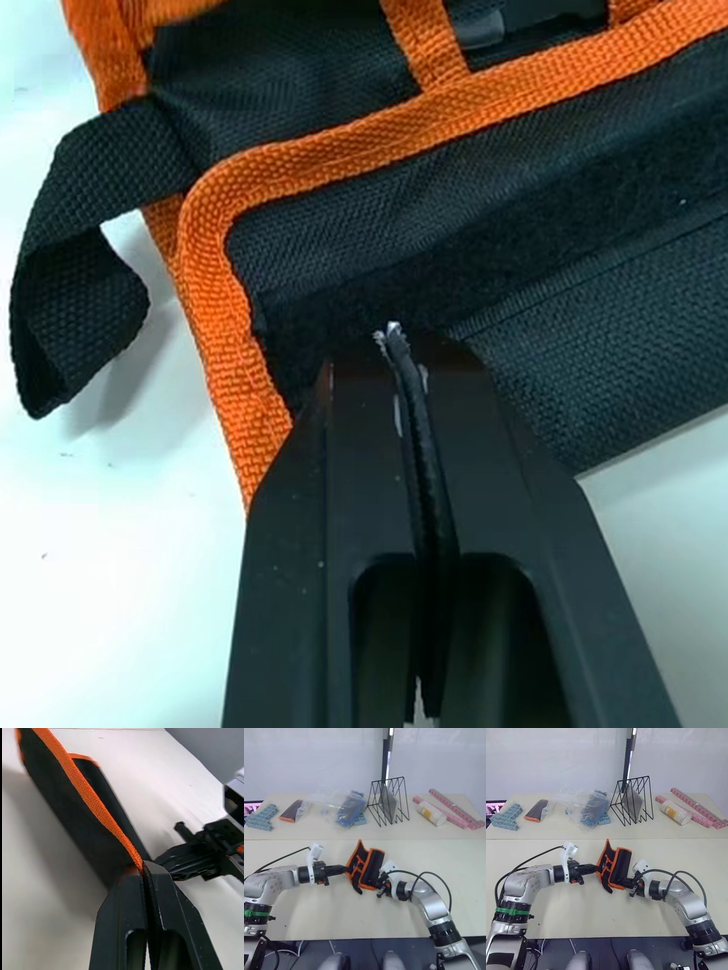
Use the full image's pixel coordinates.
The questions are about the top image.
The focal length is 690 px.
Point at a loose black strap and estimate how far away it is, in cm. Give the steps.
Location: (74, 297)
Edges: (33, 416), (147, 98)
Size in the image = √((147 - 33)² + (416 - 98)²) = 338 px
Actual size ≈ 5.5 cm
Distance from the camera = focal length · actual size / size in the image = 690 · 5.5 / 338 = 11.2 cm
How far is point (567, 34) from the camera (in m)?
0.118
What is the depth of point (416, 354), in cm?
8.6
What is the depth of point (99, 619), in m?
0.106
